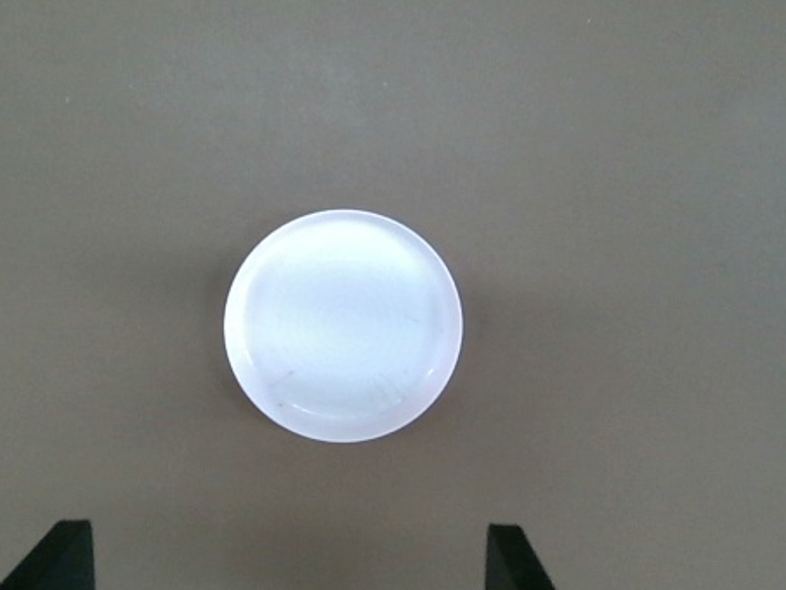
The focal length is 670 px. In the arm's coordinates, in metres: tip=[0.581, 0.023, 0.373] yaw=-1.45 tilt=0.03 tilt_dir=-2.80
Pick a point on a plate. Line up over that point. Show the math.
Plate: pixel (342, 309)
Spot straight below the gripper: (319, 303)
Offset right in the image ≈ 0.019 m
Offset up in the image ≈ -0.004 m
Image right, in the arm's axes = (cos(yaw), sin(yaw)) = (cos(-1.45), sin(-1.45)) = (0.121, -0.993)
Image up, in the arm's axes = (-sin(yaw), cos(yaw)) = (0.993, 0.121)
Move = offset right × image right + offset up × image up = 0.019 × (0.121, -0.993) + (-0.004) × (0.993, 0.121) = (-0.002, -0.019) m
Goal = tip + move = (0.581, 0.023) + (-0.002, -0.019) = (0.579, 0.004) m
Length of the move = √((-0.002)² + (-0.019)²) = 0.019 m
Lined up before moving (within 0.02 m)? 0.019 < 0.02, so yes
